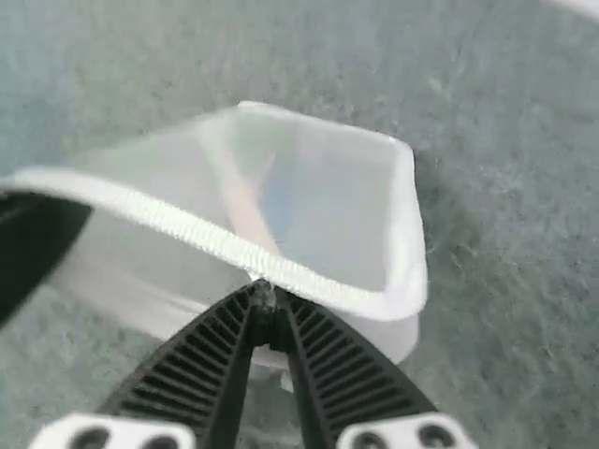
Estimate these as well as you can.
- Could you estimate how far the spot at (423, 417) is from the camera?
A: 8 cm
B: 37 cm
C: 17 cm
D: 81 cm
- A
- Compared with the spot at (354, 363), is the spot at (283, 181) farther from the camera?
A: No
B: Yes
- B
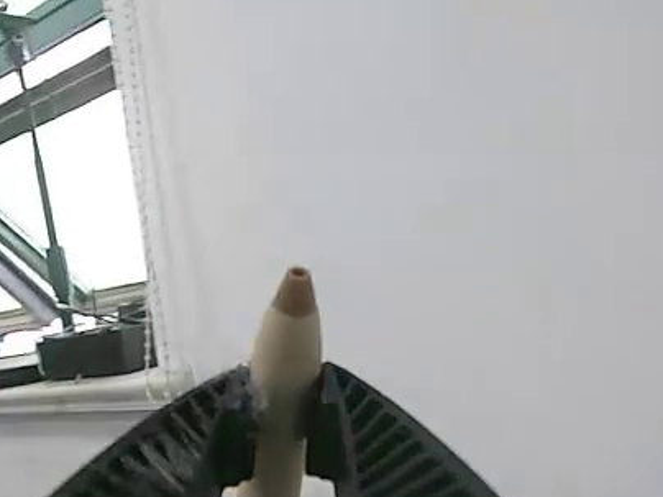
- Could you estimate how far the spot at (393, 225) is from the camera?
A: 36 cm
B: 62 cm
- B
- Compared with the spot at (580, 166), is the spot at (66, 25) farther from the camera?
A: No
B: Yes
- B
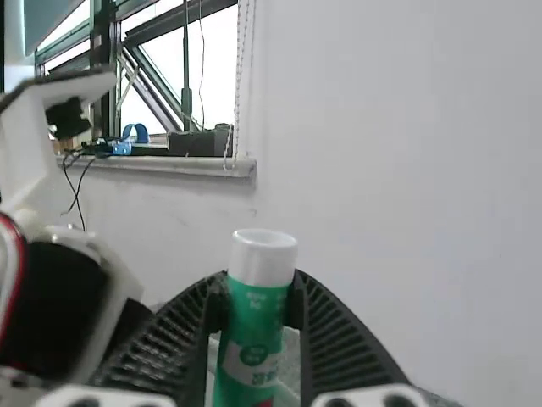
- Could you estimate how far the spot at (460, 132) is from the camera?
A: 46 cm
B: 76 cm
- A
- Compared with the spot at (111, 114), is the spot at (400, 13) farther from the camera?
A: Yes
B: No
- B
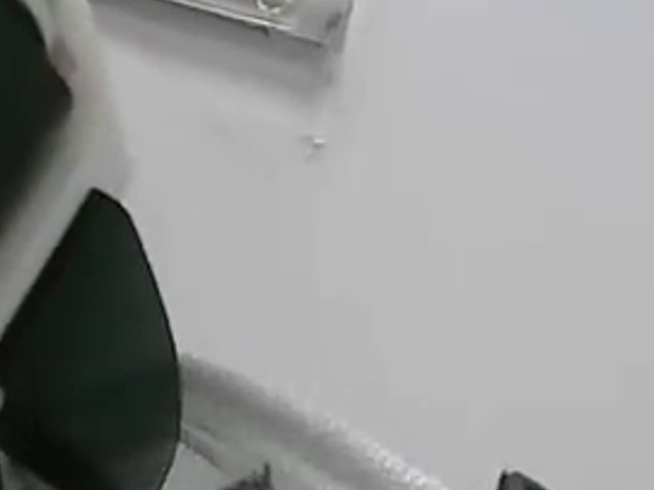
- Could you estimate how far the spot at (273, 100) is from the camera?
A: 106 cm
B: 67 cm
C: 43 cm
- B
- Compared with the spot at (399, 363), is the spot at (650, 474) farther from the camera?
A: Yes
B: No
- B
